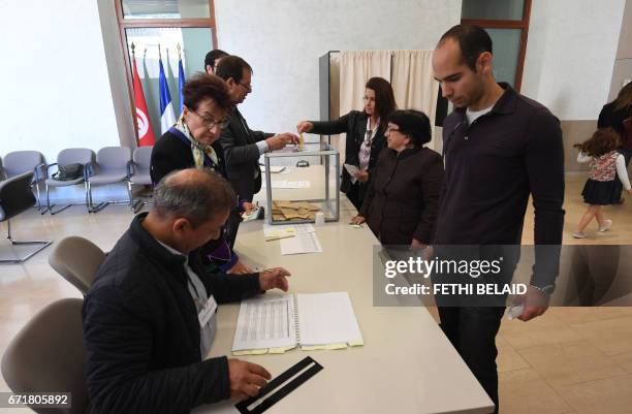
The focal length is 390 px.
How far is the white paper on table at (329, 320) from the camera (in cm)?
125.6
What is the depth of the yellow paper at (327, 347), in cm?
113.1
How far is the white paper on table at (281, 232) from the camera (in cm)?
201.8
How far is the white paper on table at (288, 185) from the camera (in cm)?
276.8
